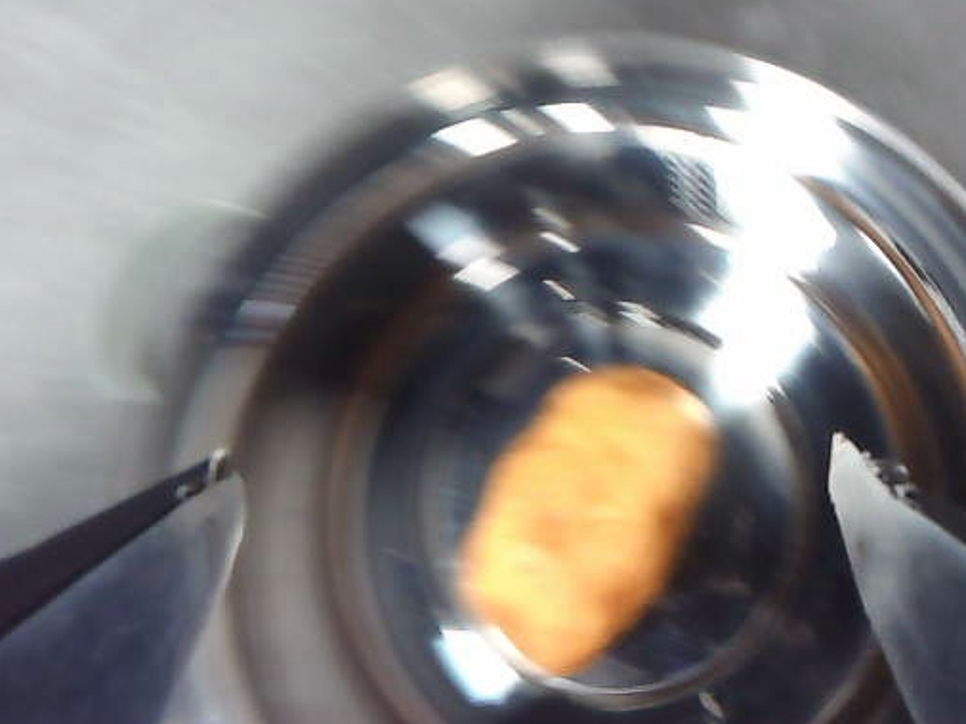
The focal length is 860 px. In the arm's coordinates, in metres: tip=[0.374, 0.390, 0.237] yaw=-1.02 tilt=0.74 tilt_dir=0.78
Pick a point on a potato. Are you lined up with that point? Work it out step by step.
Potato: at (588, 514)
Spot straight below the gripper: (621, 539)
Error right in the picture ~ -0.009 m
Error up in the picture ~ 0.007 m
Picture right, in the arm's axes = (cos(yaw), sin(yaw)) = (cos(-1.02), sin(-1.02)) = (0.523, -0.852)
Picture up, in the arm's axes = (-sin(yaw), cos(yaw)) = (0.852, 0.523)
Move = error right * picture right + error up * picture up = -0.009 * (0.523, -0.852) + 0.007 * (0.852, 0.523) = (0.001, 0.011) m
New position = tip + move = (0.374, 0.390) + (0.001, 0.011) = (0.375, 0.401) m
Distance to move = sqrt(0.001**2 + 0.011**2) = 0.011 m
Lined up (within 0.02 m)? 0.011 < 0.02, so yes
